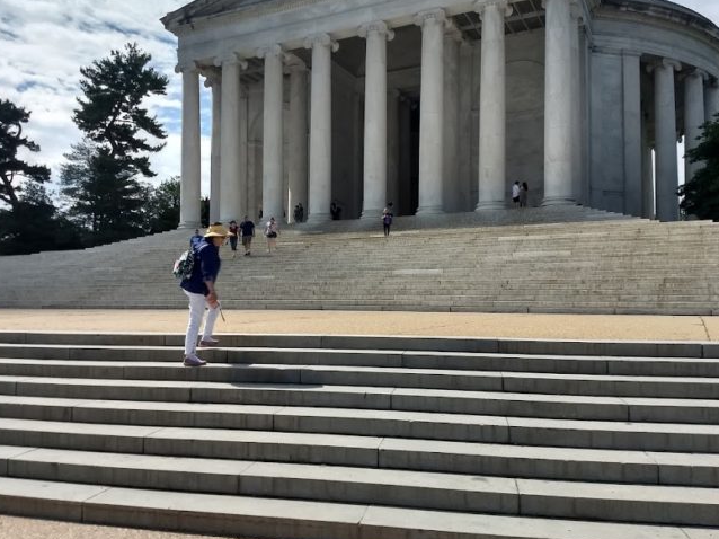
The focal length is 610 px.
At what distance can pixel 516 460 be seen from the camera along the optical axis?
18.2 feet

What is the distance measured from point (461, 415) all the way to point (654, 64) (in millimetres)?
38025

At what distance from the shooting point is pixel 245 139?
4180 centimetres

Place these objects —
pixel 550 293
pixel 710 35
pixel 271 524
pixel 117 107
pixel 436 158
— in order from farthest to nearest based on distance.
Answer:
pixel 117 107 > pixel 710 35 > pixel 436 158 > pixel 550 293 > pixel 271 524

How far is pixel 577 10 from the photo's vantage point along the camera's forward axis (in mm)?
29768

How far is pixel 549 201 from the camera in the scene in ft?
89.3

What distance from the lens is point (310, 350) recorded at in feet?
26.7

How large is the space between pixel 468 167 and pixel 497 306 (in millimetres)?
22141

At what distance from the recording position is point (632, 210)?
118 ft

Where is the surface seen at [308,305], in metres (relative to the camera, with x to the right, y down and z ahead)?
(-1.35, 0.93, 16.01)

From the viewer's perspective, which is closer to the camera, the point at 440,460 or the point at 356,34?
the point at 440,460

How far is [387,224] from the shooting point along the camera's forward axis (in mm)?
24456

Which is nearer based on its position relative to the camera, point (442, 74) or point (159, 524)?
point (159, 524)

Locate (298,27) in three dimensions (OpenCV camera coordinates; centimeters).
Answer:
(-333, -1307, 3282)

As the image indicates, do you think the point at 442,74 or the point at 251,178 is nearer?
the point at 442,74

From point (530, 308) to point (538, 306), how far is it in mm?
192

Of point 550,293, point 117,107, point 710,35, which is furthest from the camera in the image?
point 117,107

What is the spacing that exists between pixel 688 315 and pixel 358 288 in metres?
7.84

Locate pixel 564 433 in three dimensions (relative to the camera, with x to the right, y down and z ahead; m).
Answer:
(1.94, 1.56, 5.94)

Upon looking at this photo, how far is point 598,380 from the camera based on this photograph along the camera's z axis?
22.5ft

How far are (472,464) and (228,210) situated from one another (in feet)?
104

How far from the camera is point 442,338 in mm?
8039

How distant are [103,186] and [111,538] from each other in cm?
5077
